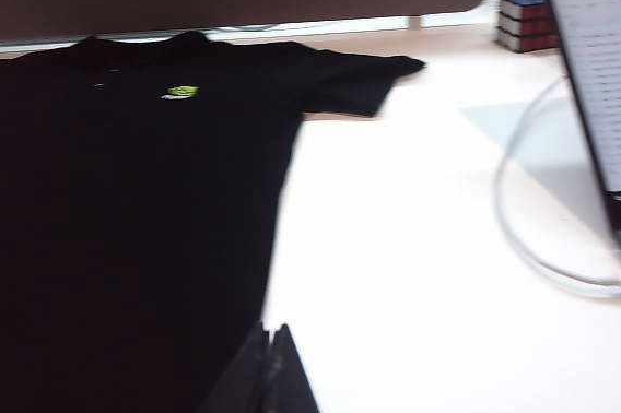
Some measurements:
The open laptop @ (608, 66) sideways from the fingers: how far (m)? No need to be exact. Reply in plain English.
The arm's lateral step to align the jaws with the open laptop @ (608, 66) is 0.19 metres right.
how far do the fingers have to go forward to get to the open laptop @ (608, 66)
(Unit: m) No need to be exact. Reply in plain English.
Looking down the gripper's axis, the fingertips are behind the open laptop @ (608, 66) by 0.25 metres.
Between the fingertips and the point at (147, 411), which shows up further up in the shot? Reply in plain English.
The fingertips are further up in the shot.
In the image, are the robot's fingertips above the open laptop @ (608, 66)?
No.
